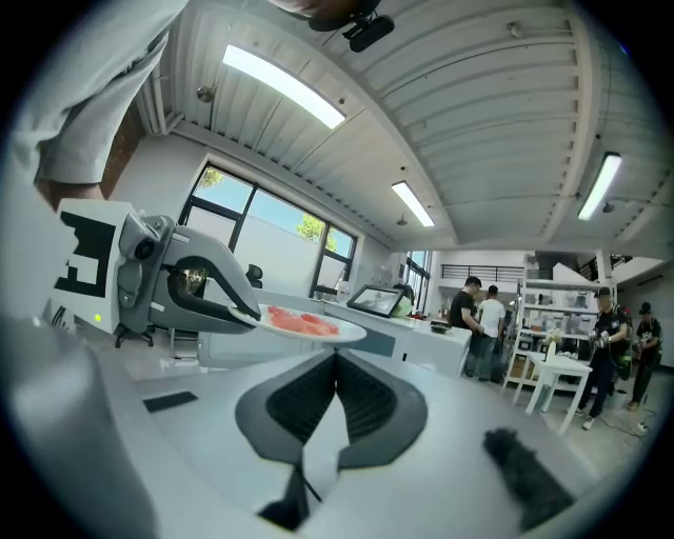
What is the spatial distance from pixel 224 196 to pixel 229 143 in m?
0.825

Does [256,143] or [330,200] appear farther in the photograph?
[330,200]

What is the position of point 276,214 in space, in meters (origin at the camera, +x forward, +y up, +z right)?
(2.656, 1.002, -1.118)

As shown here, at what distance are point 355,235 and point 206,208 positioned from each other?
302.5 centimetres

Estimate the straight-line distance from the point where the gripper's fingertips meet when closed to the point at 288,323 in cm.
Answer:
5.2

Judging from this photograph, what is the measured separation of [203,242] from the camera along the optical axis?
0.377ft

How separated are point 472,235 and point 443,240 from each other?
26.13 inches

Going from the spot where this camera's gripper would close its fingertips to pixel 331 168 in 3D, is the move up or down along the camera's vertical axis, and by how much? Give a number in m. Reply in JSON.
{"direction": "up", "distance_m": 1.589}

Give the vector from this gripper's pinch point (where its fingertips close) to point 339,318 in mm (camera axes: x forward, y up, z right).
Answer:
(360, -93, 10)

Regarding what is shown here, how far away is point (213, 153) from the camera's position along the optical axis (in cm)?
165.2

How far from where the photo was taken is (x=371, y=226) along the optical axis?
364.3 centimetres

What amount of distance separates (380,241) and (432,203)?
1.674 m

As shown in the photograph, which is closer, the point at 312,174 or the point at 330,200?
the point at 312,174

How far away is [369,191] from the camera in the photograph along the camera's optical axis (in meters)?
2.513

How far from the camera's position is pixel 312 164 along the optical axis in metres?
2.153

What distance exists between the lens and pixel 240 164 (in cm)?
193.0

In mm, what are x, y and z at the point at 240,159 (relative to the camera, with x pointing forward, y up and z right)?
(1880, 1666, -1476)

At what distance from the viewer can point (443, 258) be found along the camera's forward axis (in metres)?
4.072

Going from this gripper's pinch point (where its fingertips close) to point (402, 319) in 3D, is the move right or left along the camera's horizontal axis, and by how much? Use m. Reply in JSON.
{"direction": "right", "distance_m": 0.182}

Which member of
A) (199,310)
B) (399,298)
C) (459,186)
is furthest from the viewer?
(459,186)

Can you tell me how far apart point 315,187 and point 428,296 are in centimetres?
395.3

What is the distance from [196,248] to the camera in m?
0.110

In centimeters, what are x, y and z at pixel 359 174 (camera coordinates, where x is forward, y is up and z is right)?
(216.6, 144.3, 31.5)

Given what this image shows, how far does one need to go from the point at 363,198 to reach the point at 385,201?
0.407 m

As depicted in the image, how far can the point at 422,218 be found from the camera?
227.3 cm

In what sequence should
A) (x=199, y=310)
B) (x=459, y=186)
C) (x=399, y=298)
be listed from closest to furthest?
(x=199, y=310), (x=399, y=298), (x=459, y=186)
